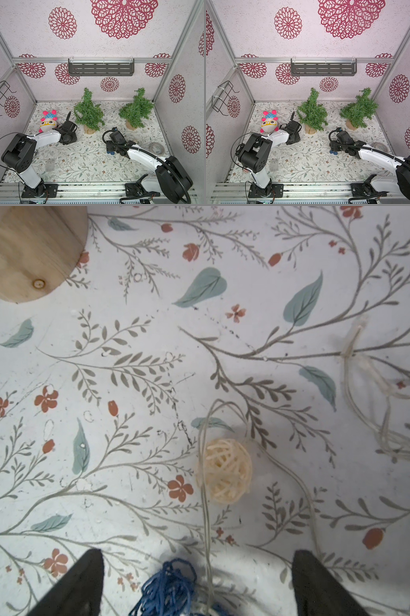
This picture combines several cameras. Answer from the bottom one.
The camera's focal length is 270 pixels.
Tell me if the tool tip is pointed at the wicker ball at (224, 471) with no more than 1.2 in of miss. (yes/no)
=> yes
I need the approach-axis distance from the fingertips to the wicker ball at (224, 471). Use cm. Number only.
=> 5.4
